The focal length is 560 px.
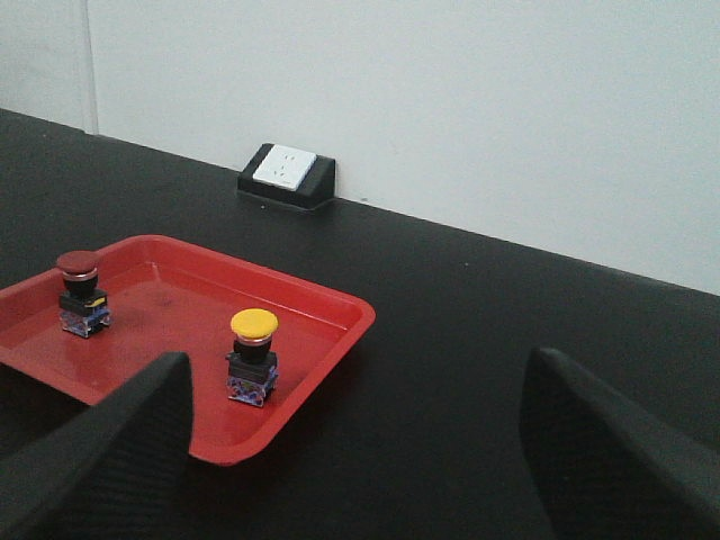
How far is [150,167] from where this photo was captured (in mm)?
1046

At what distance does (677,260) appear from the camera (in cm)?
80.4

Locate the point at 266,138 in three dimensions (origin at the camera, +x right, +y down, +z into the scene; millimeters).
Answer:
(-172, -209, 1031)

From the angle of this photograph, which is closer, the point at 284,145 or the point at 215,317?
the point at 215,317

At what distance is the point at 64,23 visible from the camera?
1.14 metres

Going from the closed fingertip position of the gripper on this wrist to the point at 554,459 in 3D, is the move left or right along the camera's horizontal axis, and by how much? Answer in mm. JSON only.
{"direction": "right", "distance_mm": 34}

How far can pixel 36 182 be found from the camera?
2.987ft

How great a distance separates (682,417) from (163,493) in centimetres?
57.1

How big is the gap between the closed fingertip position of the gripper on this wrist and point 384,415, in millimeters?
387

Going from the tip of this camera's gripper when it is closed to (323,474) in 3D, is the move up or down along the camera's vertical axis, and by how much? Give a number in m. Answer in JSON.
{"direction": "down", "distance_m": 0.138}

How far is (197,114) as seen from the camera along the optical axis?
42.46 inches

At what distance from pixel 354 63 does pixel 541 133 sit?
1.036 ft

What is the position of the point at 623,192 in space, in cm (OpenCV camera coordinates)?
(37.8, -8.4, 80.3)

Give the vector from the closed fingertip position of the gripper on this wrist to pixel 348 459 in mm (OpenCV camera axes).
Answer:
(-9, 133, 319)

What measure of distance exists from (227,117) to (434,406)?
2.429 feet

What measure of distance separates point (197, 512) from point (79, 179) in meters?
0.73

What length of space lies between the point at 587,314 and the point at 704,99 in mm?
318

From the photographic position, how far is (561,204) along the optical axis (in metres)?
0.84

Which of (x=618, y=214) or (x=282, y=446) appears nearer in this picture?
(x=282, y=446)

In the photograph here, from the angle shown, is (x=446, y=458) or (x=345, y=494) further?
(x=446, y=458)

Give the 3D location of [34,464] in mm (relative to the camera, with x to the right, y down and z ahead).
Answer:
(-43, 28, 74)

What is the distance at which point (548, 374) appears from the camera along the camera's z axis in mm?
105

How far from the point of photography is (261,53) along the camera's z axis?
973mm

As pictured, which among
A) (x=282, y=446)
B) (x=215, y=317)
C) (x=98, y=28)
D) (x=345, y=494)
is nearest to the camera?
(x=345, y=494)

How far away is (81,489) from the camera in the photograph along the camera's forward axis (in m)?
0.07

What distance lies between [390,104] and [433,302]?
0.37m

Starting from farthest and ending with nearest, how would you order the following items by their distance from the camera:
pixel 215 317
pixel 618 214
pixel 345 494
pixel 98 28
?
pixel 98 28 > pixel 618 214 > pixel 215 317 > pixel 345 494
